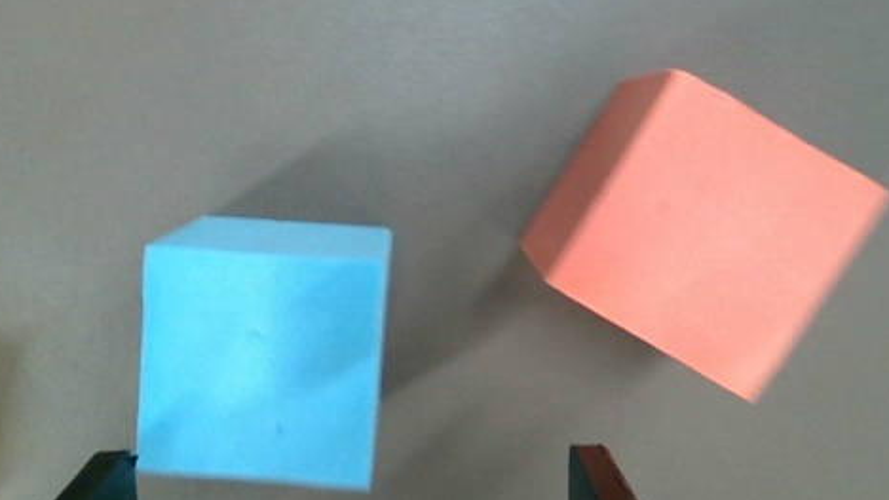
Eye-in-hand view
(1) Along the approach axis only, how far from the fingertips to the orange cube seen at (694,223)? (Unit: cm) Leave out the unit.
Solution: 2.1
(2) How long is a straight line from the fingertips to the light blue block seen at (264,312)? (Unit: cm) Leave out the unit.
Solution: 3.9
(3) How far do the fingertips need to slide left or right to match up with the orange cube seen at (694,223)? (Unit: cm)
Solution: right by 8.3
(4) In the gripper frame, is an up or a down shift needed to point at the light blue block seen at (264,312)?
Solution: up
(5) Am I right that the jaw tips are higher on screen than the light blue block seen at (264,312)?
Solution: no
